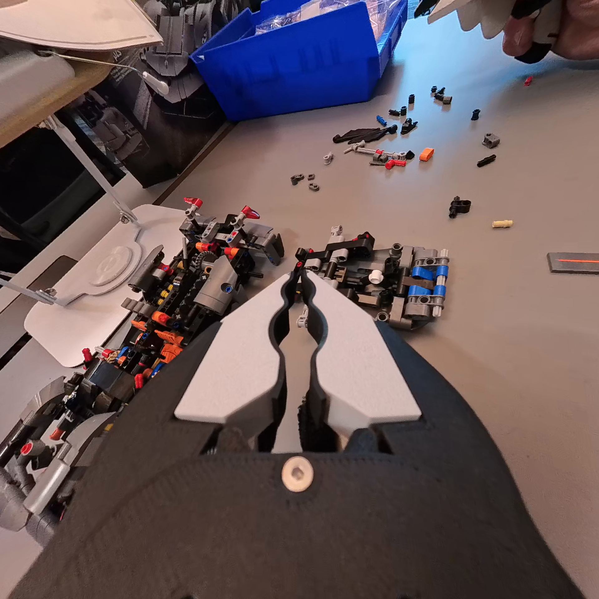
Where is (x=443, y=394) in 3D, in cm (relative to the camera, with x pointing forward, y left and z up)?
(6.8, -3.9, -2.6)

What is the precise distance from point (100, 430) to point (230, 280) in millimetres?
126

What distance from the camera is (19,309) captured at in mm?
348

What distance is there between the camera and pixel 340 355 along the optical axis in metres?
0.080

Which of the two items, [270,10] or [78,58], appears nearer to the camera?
[78,58]

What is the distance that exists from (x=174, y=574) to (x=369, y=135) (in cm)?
39.4

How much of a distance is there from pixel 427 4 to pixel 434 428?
0.384 metres

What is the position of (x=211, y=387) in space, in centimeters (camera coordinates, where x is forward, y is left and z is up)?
(7.0, 2.5, -2.5)

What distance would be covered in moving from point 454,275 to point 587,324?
0.255 ft

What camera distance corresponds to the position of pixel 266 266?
257 millimetres

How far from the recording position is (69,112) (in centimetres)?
86.6

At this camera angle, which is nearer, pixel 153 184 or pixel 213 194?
pixel 213 194

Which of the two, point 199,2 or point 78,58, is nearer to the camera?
point 78,58

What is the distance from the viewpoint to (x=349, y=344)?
8.5cm

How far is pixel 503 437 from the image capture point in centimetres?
13.8

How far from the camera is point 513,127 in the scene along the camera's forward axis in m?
0.259

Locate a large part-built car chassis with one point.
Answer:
(194, 285)

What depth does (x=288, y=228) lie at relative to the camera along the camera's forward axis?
0.911 feet
